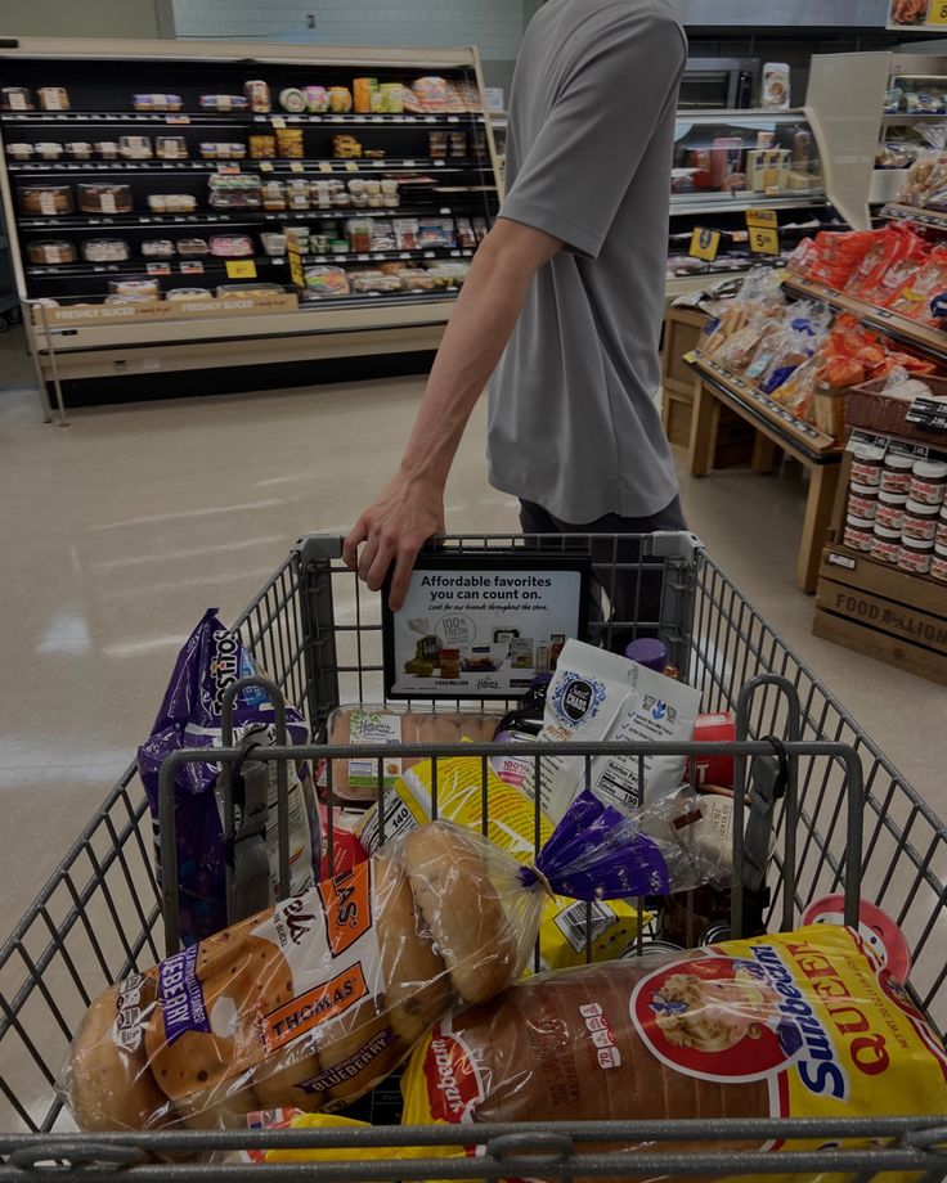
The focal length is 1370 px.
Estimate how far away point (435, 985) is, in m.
0.77
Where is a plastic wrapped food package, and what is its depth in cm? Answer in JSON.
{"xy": [336, 975], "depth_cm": 77.0}
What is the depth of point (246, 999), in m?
0.78
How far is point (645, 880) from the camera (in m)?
0.82
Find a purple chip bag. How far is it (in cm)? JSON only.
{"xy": [200, 781], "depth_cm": 90.4}
